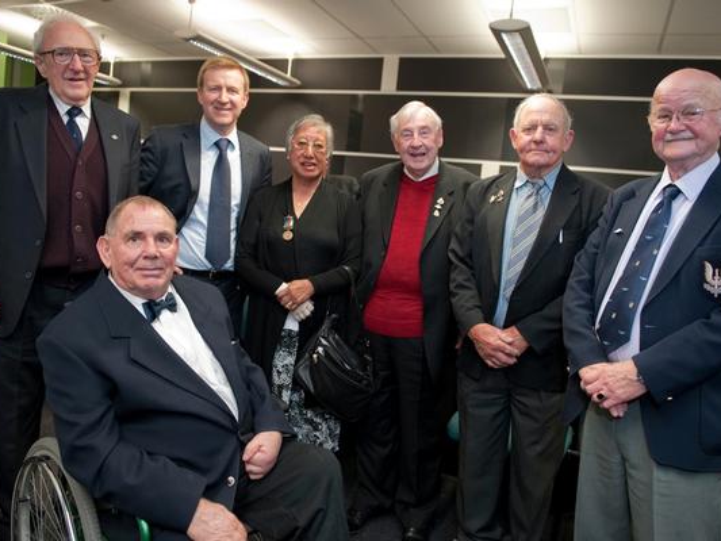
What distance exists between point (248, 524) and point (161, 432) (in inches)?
14.2

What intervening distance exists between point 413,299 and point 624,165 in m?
4.54

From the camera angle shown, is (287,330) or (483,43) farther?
(483,43)

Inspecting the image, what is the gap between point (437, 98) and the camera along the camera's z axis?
6.68 m

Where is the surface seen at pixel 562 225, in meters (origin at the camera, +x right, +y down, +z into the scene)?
(0.70, -0.16, 1.99)

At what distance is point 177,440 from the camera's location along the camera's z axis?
155 centimetres

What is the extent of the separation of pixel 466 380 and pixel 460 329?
197 millimetres

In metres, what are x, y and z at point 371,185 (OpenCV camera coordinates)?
(0.05, -0.37, 2.53)

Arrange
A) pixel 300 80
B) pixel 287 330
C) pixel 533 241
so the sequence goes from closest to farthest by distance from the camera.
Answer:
pixel 533 241
pixel 287 330
pixel 300 80

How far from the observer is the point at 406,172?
244 centimetres

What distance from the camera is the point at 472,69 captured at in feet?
21.4

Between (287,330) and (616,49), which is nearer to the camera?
(287,330)

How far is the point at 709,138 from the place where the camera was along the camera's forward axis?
1.51 metres

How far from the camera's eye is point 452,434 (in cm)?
237

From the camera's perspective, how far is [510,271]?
2.06m

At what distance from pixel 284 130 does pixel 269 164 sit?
5025 mm

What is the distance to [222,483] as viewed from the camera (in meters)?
1.57

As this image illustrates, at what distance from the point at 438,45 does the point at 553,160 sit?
4691 millimetres

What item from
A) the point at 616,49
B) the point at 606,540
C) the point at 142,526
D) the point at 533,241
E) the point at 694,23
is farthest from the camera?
the point at 616,49

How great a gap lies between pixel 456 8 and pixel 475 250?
3.66m

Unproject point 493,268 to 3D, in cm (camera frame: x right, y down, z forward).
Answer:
(48, -1, 208)

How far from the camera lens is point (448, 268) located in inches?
90.1

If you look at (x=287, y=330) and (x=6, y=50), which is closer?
(x=287, y=330)
